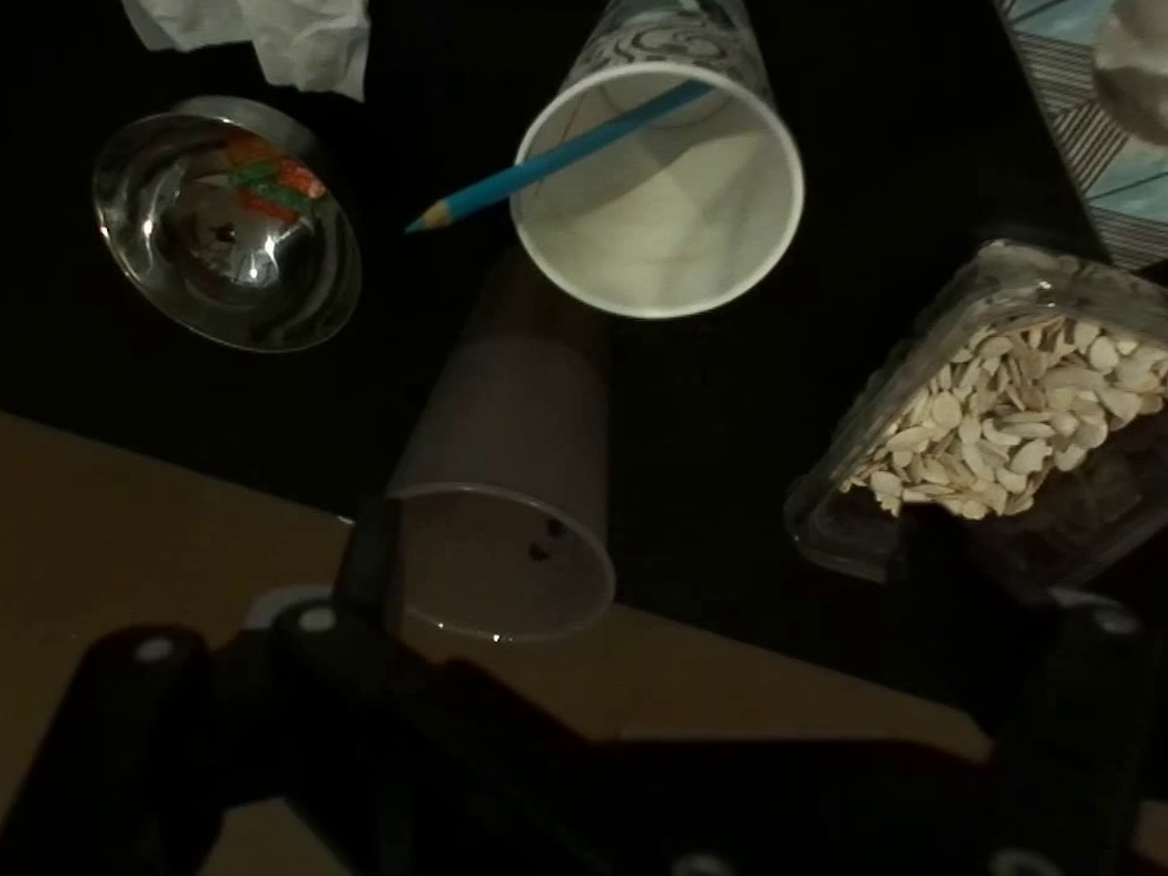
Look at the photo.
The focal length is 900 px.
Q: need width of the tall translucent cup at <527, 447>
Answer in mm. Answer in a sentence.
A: A grasp on the tall translucent cup at <527, 447> requires a jaw opening of about 81 millimeters.
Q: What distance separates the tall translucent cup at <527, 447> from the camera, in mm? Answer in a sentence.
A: The distance between the lens and the tall translucent cup at <527, 447> is 322 millimeters.
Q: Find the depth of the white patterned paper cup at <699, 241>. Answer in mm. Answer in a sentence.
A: The white patterned paper cup at <699, 241> is at a depth of 316 millimeters.
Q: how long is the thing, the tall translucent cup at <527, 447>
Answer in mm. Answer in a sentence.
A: Tip to tip, the tall translucent cup at <527, 447> measures about 164 millimeters.
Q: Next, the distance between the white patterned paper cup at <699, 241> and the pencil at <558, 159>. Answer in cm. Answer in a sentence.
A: The distance from the white patterned paper cup at <699, 241> to the pencil at <558, 159> is 6.7 centimeters.
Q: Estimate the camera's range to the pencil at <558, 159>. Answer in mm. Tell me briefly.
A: The depth of the pencil at <558, 159> is 279 millimeters.
